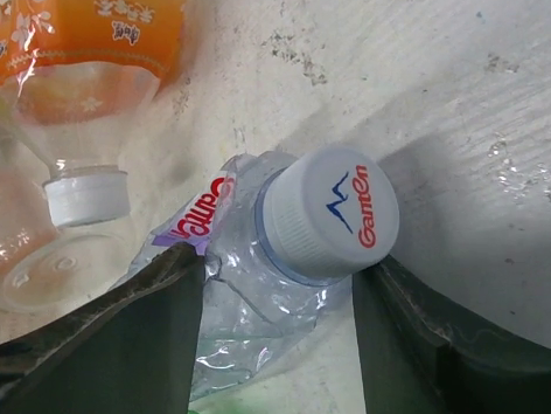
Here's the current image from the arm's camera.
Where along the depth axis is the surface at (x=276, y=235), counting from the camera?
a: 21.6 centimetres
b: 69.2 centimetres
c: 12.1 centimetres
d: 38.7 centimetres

c

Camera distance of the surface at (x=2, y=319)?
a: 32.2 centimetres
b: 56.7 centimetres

a

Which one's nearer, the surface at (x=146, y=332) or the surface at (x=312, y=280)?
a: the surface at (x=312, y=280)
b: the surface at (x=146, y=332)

b

